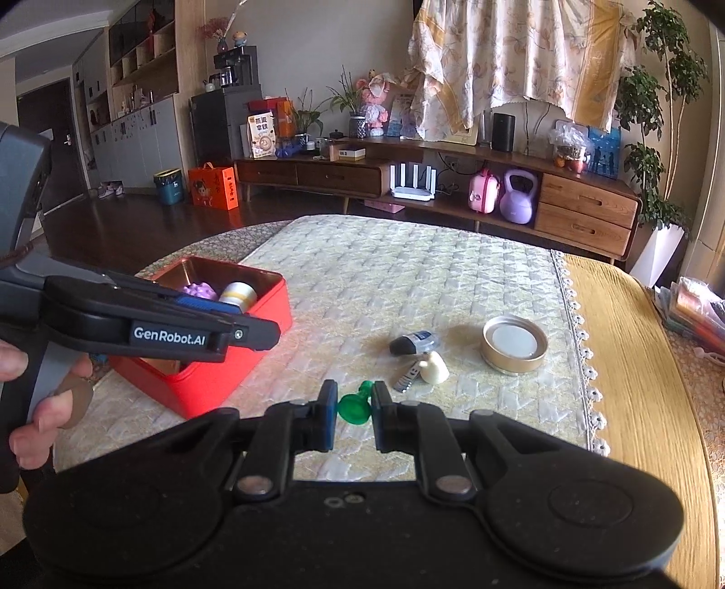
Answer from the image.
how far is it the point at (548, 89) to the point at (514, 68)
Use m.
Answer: 0.21 metres.
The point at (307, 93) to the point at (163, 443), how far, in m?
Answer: 2.45 metres.
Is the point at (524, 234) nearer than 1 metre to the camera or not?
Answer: No.
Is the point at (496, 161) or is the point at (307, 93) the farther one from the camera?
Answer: The point at (307, 93).
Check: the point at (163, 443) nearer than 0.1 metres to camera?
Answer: Yes.
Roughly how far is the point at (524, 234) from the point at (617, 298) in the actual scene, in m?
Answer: 1.23 metres.
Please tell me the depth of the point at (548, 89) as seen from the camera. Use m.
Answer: 1.17 metres.
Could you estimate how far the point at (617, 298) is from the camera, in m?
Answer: 0.43 metres.
